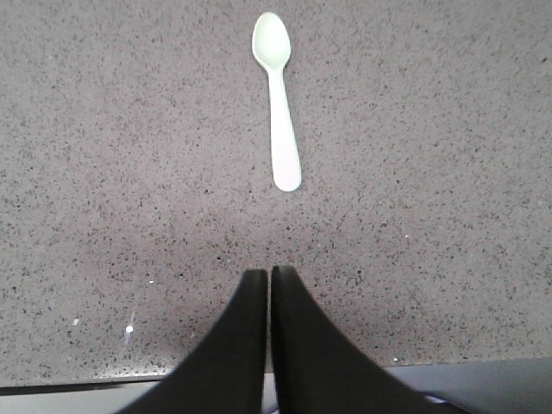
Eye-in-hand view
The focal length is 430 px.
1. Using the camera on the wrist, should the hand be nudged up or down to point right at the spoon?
Up
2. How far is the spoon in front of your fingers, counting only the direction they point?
0.273 m
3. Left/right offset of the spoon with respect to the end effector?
0.008 m to the right
